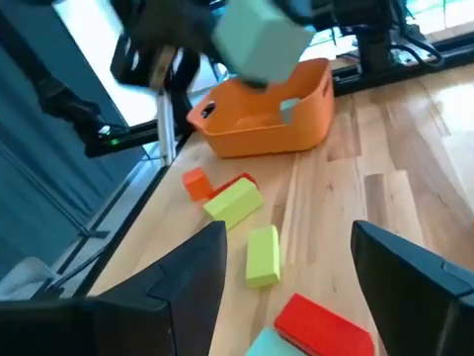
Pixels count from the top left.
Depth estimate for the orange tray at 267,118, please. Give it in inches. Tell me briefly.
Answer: The orange tray at 267,118 sits about 22 inches away.
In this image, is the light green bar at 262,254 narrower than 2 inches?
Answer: Yes.
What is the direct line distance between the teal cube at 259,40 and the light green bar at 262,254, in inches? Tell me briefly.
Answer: About 8 inches.
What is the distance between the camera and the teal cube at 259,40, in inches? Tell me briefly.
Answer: Depth: 5 inches.
